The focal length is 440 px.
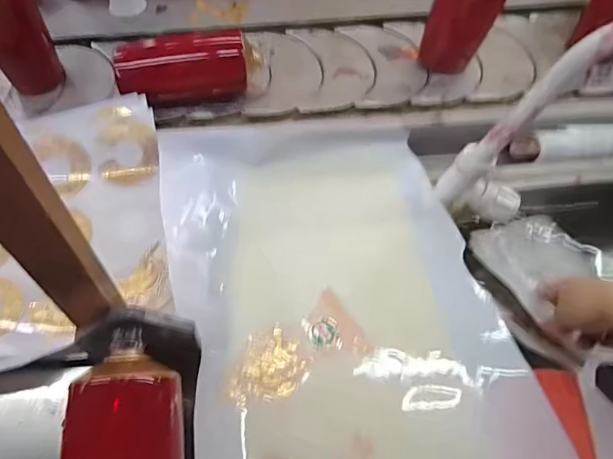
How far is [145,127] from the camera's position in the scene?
523mm

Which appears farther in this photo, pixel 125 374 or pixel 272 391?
pixel 272 391

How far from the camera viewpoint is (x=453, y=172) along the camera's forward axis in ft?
1.655

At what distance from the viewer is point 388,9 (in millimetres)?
709

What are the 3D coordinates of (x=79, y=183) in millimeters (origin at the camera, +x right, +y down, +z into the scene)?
(-289, -59, 526)

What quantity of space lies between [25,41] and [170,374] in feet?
1.560

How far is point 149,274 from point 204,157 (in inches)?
6.42

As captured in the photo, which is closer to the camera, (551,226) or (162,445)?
(162,445)

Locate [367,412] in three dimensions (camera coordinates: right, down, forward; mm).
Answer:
(52, 163, 425)

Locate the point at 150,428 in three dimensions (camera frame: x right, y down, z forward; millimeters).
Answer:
(-107, 134, 300)

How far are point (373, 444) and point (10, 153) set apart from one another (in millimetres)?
368

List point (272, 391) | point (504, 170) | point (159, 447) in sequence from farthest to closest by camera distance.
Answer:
point (504, 170) → point (272, 391) → point (159, 447)

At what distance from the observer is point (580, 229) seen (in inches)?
31.50

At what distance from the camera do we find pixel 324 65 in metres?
0.644

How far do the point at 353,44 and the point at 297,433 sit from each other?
53.7 cm

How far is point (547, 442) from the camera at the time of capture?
0.424 meters

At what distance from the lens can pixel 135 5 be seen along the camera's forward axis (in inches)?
25.51

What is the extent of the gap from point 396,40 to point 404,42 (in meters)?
0.012

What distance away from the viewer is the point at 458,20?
0.581 metres

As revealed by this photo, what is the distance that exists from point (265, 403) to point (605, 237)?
634mm

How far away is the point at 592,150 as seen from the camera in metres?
0.606

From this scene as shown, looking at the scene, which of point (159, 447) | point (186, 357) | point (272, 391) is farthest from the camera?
point (272, 391)
